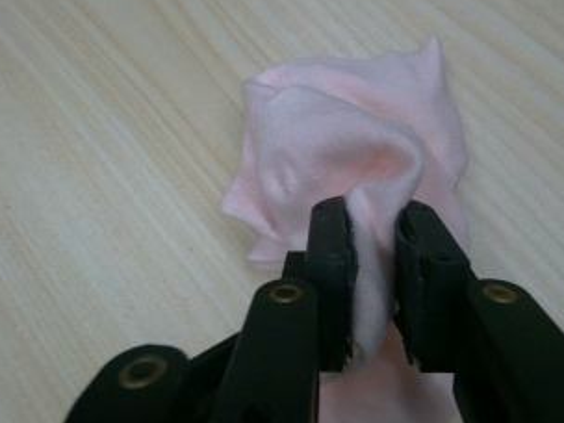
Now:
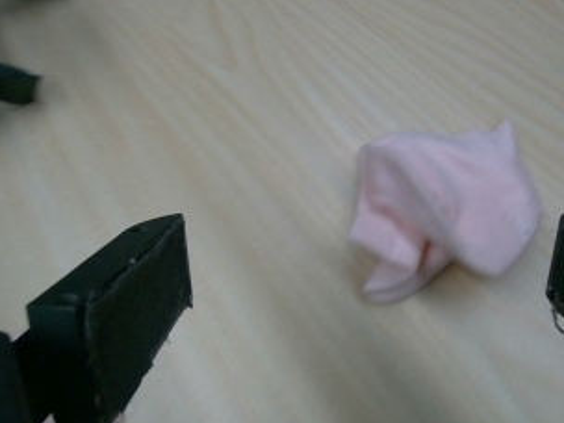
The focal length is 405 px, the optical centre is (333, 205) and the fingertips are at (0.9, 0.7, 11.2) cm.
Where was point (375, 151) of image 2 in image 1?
[256, 87]
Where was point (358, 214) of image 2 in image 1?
[240, 170]
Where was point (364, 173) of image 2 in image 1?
[247, 118]
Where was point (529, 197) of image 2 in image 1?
[451, 144]
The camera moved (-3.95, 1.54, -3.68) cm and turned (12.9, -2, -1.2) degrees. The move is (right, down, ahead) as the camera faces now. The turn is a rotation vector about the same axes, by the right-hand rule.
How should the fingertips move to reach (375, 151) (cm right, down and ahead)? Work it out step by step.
Match in image 1: (256, 87)
Lens distortion: small
With the camera's turn undone = (256, 87) rotated by (-12.9, 2, 1.2) degrees = (275, 180)
Shift in x = 275 − 375 = -100 px
Pixels from centre = 275 − 333 = -58 px
Depth = (focal length × move right − pixels from centre × move ahead) / shift = (405 × (-3.95) − (-58) × (-3.68)) / (-100) = (-1599.75 − 213.44) / (-100) = -1813.19 / (-100) = 18.1 cm
Right of the camera = (x − centre x) × depth / focal length = (375 − 333) × 18.1 / 405 = 1.9 cm
Down from the camera = (y − centre y) × depth / focal length = (151 − 205) × 18.1 / 405 = -2.4 cm
Offset = (right, down, depth) − fingertips = (1.9, -2.4, 18.1) − (0.9, 0.7, 11.2) = (1.0, -3.1, 6.9) cm
Would the fingertips close on that exact spot? no
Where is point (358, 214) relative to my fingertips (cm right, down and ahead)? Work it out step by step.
Match in image 1: (240, 170)
Lens distortion: small
With the camera's turn undone = (240, 170) rotated by (-12.9, 2, 1.2) degrees = (254, 260)
Shift in x = 254 − 358 = -104 px
Pixels from centre = 254 − 333 = -79 px
Depth = (focal length × move right − pixels from centre × move ahead) / shift = (405 × (-3.95) − (-79) × (-3.68)) / (-104) = (-1599.75 − 290.72) / (-104) = -1890.47 / (-104) = 18.2 cm
Right of the camera = (x − centre x) × depth / focal length = (358 − 333) × 18.2 / 405 = 1.1 cm
Down from the camera = (y − centre y) × depth / focal length = (214 − 205) × 18.2 / 405 = 0.4 cm
Offset = (right, down, depth) − fingertips = (1.1, 0.4, 18.2) − (0.9, 0.7, 11.2) = (0.2, -0.3, 7.0) cm
Would the fingertips close on that exact spot? no
